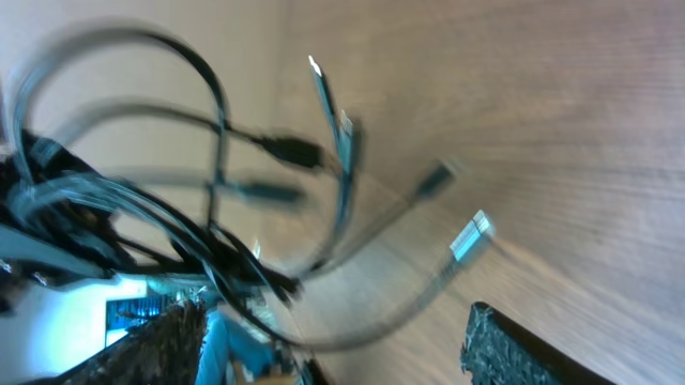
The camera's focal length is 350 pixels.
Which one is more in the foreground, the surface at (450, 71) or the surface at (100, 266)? surface at (100, 266)
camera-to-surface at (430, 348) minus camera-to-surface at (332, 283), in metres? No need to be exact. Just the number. -0.21
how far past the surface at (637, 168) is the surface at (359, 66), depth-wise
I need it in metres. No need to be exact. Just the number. 0.32
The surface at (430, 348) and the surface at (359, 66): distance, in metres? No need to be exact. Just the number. 0.41
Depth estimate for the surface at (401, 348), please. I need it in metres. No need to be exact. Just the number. 0.43
